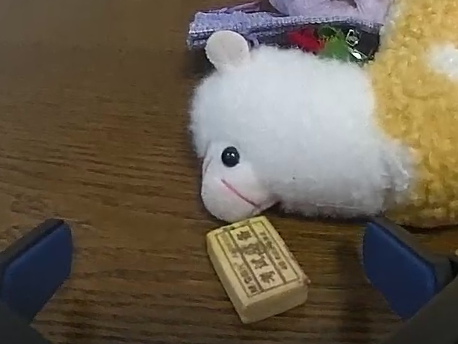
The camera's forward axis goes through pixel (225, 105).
Write the position of the plush sheep relative to the camera as x, y, z, in centimetres, using the axes x right, y down, z forward.

6.0, 1.2, 15.2

